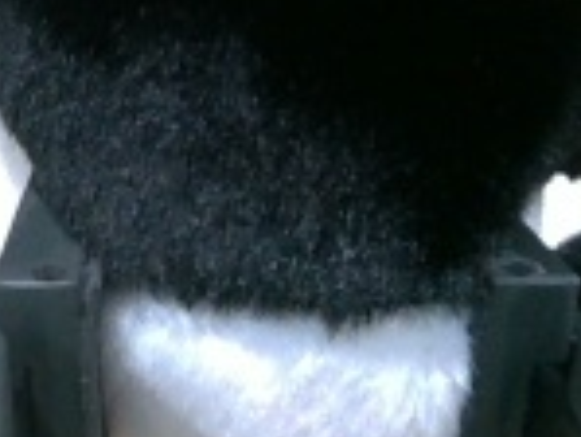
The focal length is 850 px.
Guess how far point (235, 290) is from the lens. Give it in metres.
around 0.077 metres
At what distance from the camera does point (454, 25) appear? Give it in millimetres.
around 70 millimetres
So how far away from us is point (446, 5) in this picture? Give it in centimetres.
around 6.9 centimetres
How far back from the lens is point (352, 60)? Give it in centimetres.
around 7.1 centimetres
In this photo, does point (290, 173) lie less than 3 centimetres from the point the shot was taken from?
no
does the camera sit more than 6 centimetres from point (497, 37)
yes
